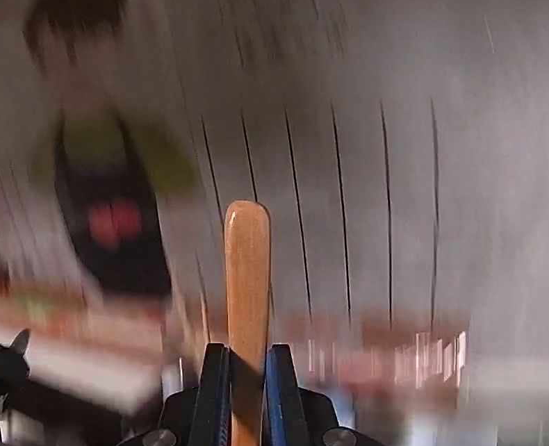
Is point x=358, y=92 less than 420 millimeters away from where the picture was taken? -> yes
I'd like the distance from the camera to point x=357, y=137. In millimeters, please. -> around 343 millimeters
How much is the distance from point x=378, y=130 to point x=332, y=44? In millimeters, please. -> around 78 millimeters
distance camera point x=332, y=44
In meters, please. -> around 0.320 meters
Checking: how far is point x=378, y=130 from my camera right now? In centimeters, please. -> around 33.5 centimeters
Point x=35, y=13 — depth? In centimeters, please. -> around 40.1 centimeters
